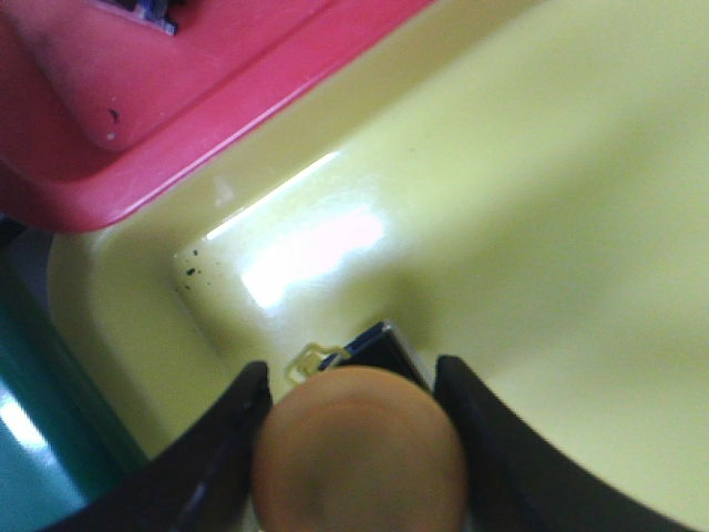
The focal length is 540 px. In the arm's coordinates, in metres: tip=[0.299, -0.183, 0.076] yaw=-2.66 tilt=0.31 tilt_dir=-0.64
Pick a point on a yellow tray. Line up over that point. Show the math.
Yellow tray: pixel (491, 187)
Spot straight below the gripper: (364, 403)
Gap right in the picture: about 0.033 m
Gap up in the picture: about 0.047 m
Picture right, in the arm's axes = (cos(yaw), sin(yaw)) = (cos(-2.66), sin(-2.66)) = (-0.886, -0.463)
Picture up, in the arm's axes = (-sin(yaw), cos(yaw)) = (0.463, -0.886)
Move = gap right * picture right + gap up * picture up = 0.033 * (-0.886, -0.463) + 0.047 * (0.463, -0.886) = (-0.007, -0.057) m
Target = tip + move = (0.299, -0.183) + (-0.007, -0.057) = (0.292, -0.240) m
Length of the move = sqrt((-0.007)^2 + (-0.057)^2) = 0.057 m
Lined up before the move (within 0.02 m)? 0.057 >= 0.02, so no
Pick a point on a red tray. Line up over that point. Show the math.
Red tray: pixel (114, 105)
Spot straight below the gripper: (364, 403)
Gap right in the picture: about -0.087 m
Gap up in the picture: about 0.077 m
Picture right, in the arm's axes = (cos(yaw), sin(yaw)) = (cos(-2.66), sin(-2.66)) = (-0.886, -0.463)
Picture up, in the arm's axes = (-sin(yaw), cos(yaw)) = (0.463, -0.886)
Move = gap right * picture right + gap up * picture up = -0.087 * (-0.886, -0.463) + 0.077 * (0.463, -0.886) = (0.113, -0.028) m
Target = tip + move = (0.299, -0.183) + (0.113, -0.028) = (0.412, -0.211) m
Length of the move = sqrt(0.113^2 + (-0.028)^2) = 0.116 m
Lined up before the move (within 0.02 m)? 0.116 >= 0.02, so no
